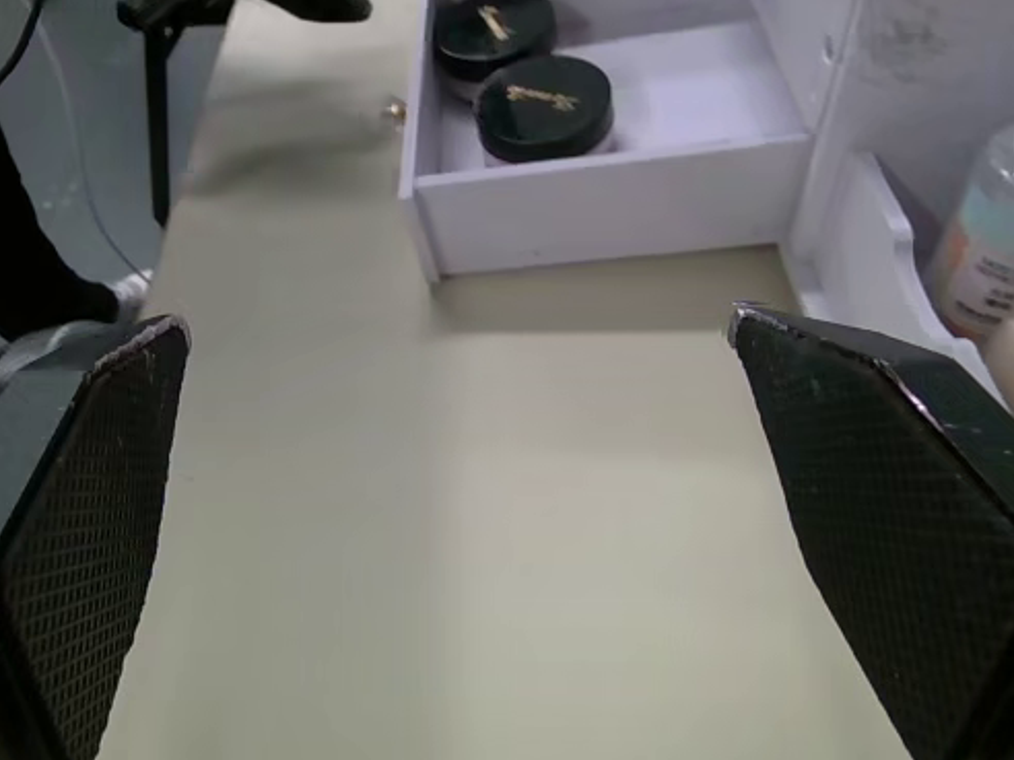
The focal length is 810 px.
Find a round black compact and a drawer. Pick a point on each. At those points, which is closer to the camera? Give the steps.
Round black compact: pixel (545, 108), depth ≈ 31.2 cm
Drawer: pixel (705, 163), depth ≈ 26.2 cm
Comparison: 26.2 < 31.2
Answer: drawer
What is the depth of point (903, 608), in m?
0.070
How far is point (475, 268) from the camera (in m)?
0.314
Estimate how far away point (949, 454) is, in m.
0.065
